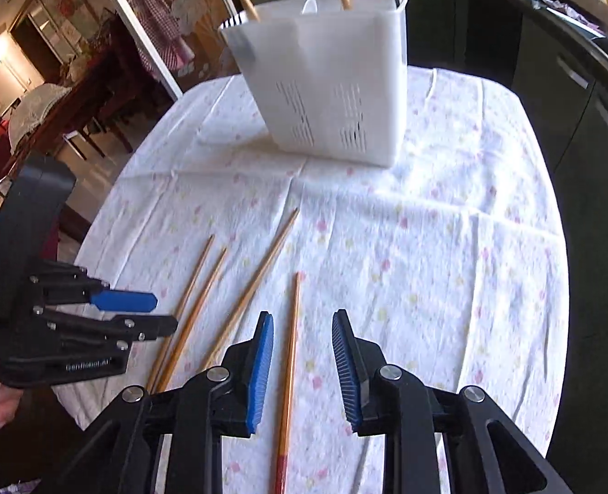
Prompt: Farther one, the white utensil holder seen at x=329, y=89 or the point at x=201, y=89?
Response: the point at x=201, y=89

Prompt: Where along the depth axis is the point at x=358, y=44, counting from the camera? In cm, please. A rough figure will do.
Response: 15 cm

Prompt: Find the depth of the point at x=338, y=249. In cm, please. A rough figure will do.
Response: 24 cm

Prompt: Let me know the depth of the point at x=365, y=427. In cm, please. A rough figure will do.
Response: 6 cm

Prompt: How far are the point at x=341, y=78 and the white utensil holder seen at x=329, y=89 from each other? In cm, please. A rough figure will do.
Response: 2 cm

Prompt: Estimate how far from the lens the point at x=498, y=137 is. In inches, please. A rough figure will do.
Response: 10 in

